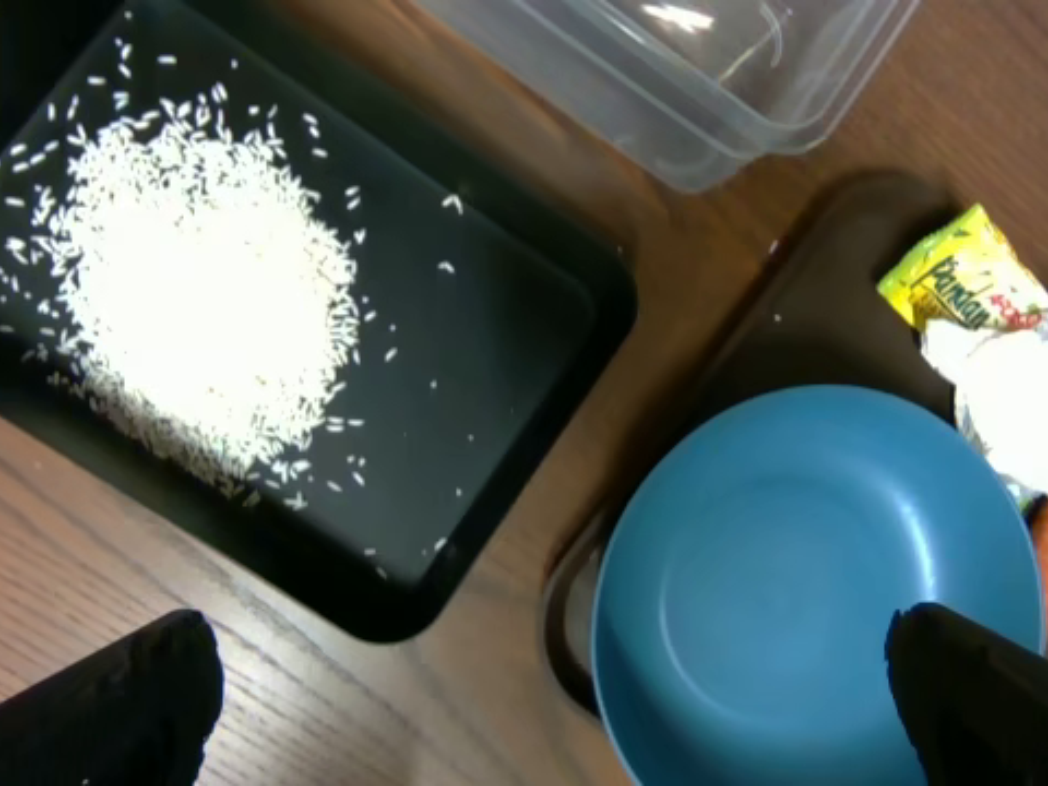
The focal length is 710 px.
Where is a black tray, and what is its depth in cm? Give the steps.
Location: (503, 330)
Edges: (95, 473), (354, 69)
Apparent size = sqrt((354 - 95)^2 + (473 - 69)^2) = 480 px
True size ≈ 20.5 cm
Distance from the camera = focal length * true size / apparent size = 710 * 20.5 / 480 = 30.3 cm
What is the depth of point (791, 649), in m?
0.34
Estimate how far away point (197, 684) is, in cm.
9.3
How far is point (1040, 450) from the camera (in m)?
0.34
